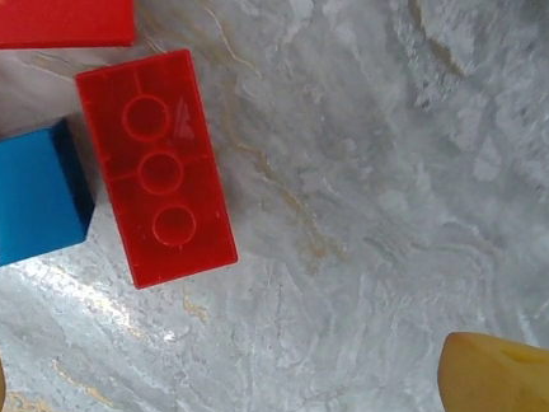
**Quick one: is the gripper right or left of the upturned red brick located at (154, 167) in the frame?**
right

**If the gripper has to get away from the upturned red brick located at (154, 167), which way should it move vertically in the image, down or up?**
down

